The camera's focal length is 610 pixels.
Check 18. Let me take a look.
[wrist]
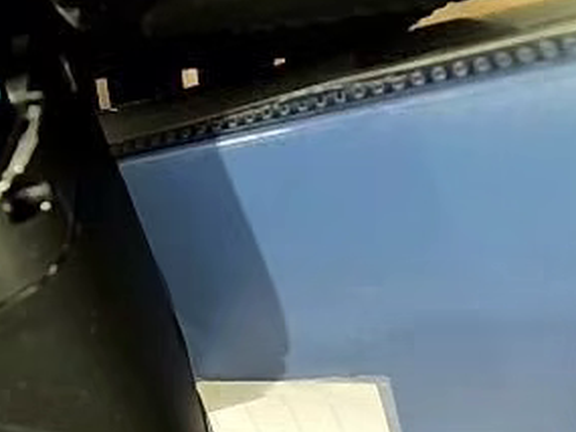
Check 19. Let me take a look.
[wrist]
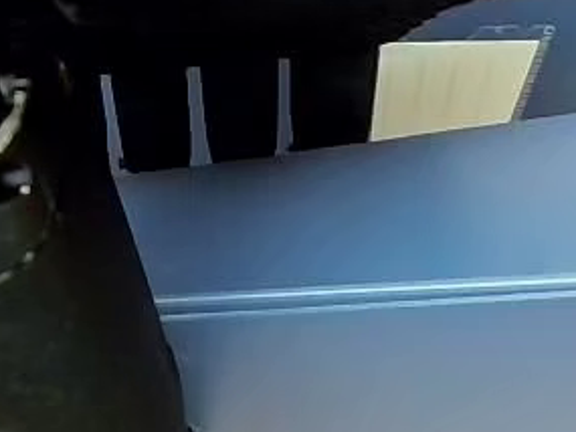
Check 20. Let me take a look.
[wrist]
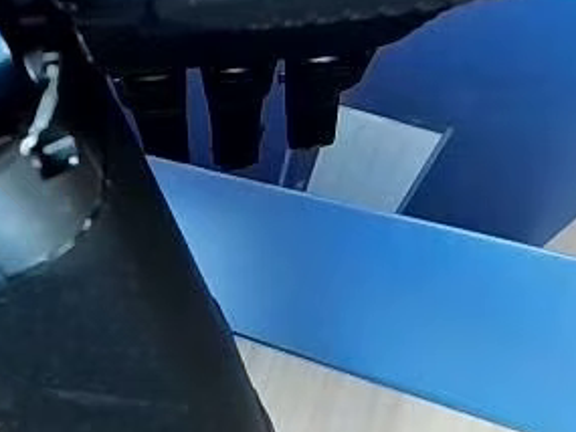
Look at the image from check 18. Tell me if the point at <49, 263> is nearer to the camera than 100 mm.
Yes.

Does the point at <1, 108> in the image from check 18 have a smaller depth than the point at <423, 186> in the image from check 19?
Yes.

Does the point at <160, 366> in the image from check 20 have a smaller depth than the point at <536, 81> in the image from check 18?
Yes.

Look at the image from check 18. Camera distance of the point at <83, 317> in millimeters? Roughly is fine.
64

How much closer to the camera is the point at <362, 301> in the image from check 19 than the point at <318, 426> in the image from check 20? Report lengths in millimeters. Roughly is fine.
199

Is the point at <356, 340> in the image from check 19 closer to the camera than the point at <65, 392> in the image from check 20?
No.

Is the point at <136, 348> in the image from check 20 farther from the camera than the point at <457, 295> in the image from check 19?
No.

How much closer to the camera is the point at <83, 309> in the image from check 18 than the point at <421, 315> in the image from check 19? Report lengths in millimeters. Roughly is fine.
31

